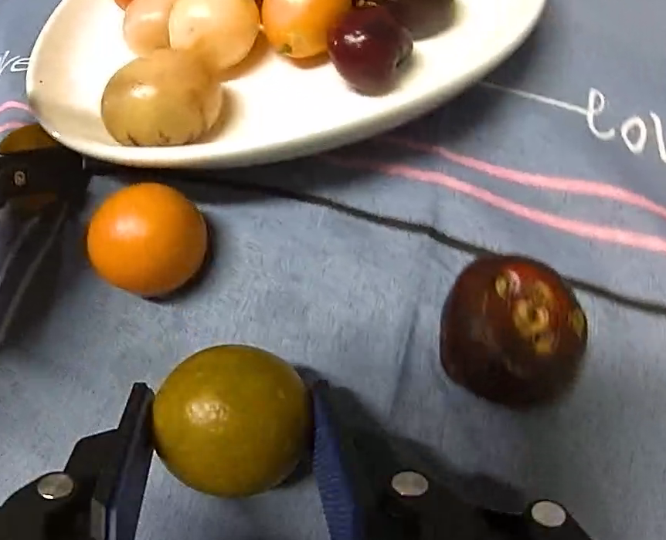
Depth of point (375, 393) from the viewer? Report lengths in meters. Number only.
0.130
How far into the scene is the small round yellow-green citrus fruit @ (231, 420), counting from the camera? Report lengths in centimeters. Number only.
9.5
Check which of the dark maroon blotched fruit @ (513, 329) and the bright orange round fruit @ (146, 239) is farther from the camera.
bright orange round fruit
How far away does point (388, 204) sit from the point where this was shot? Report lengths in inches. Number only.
6.0
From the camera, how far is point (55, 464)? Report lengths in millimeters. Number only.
133
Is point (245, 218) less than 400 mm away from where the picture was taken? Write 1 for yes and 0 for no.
1
